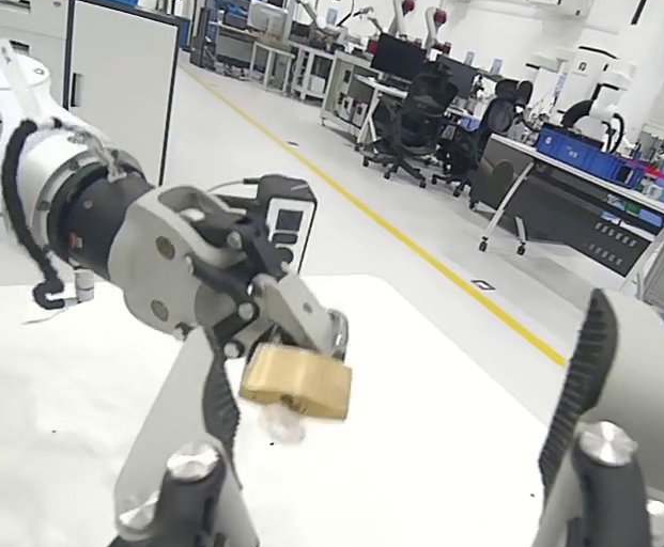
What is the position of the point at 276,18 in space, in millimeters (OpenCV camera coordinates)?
(-626, -3100, 6394)

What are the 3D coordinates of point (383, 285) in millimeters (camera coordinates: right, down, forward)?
(82, 14, 748)

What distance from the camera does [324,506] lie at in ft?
1.225

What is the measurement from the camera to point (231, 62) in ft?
22.104

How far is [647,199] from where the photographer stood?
2719mm

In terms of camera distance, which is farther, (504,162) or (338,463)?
(504,162)

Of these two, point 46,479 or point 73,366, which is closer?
point 46,479

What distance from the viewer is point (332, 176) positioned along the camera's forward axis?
15.000ft

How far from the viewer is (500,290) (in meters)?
3.034

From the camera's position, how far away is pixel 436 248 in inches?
138.17

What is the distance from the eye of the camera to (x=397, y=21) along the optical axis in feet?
22.110

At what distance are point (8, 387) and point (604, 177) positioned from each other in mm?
3241

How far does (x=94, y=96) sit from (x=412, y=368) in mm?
2118

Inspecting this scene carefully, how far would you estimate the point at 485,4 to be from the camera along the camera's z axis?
283.32 inches

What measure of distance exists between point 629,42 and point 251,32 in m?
4.548

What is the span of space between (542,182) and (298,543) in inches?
141.35

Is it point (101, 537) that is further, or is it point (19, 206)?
point (101, 537)

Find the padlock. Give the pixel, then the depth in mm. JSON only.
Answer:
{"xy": [296, 384], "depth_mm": 209}
